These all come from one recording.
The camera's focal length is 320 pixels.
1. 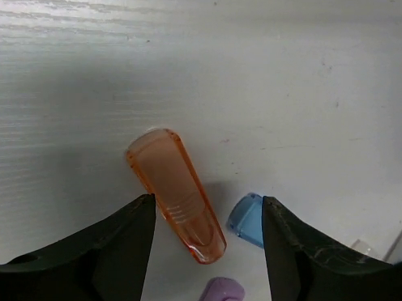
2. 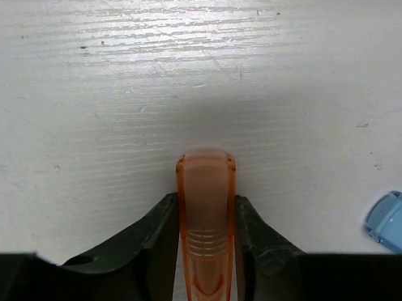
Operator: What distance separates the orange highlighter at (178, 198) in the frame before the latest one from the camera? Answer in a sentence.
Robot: Measured from the camera, the orange highlighter at (178, 198) in the frame before the latest one is 162 mm away.
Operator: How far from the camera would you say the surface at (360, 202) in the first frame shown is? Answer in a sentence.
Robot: The distance from the camera to the surface at (360, 202) in the first frame shown is 228 mm.
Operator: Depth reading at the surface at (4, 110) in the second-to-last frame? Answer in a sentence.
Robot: The estimated depth of the surface at (4, 110) in the second-to-last frame from the camera is 135 mm.
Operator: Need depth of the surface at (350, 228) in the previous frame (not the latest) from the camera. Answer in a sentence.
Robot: The surface at (350, 228) in the previous frame (not the latest) sits 233 mm from the camera.
